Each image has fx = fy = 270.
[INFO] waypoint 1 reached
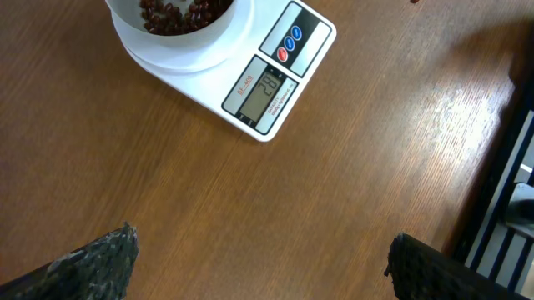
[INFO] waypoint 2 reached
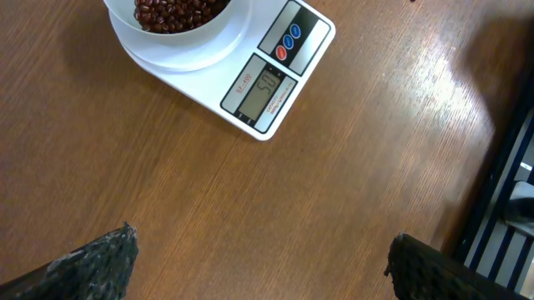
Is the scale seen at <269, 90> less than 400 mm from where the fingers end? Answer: Yep
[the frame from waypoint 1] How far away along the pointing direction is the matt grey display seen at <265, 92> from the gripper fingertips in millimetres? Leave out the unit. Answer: 209
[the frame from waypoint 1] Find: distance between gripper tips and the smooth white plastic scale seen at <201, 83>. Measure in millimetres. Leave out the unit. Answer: 217
